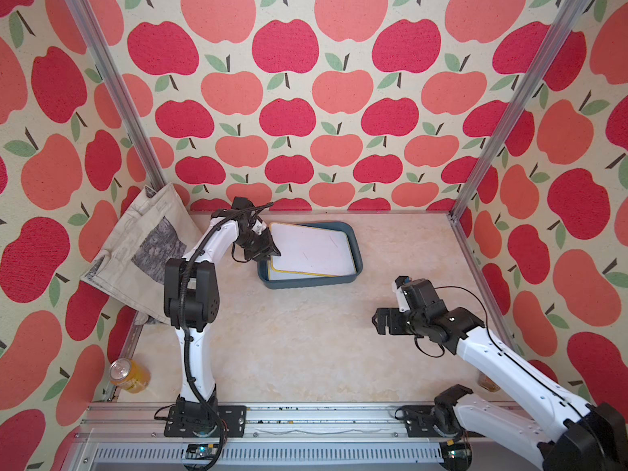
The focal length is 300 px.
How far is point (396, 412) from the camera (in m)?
0.739
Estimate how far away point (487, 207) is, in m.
1.084
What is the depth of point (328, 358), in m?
0.868
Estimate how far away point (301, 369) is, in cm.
84.2
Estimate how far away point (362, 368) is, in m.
0.852
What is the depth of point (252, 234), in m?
0.843
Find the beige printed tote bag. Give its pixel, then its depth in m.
(163, 232), 0.906 m
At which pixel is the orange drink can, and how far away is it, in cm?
(134, 376), 74.1 cm
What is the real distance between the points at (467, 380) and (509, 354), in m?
0.397
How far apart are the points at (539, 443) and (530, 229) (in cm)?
61.1
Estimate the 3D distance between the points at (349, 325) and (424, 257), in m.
0.412
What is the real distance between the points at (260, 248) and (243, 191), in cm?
40.4
